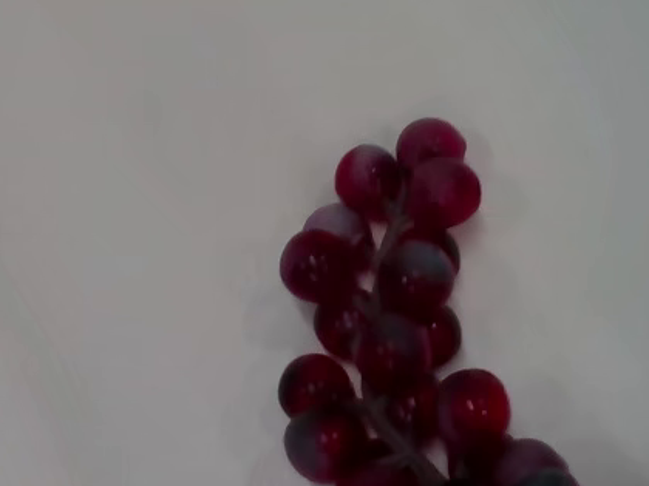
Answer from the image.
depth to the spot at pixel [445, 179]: 21.9 cm
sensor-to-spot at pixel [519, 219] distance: 23.7 cm
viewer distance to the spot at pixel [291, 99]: 25.6 cm
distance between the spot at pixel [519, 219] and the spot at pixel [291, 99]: 7.0 cm
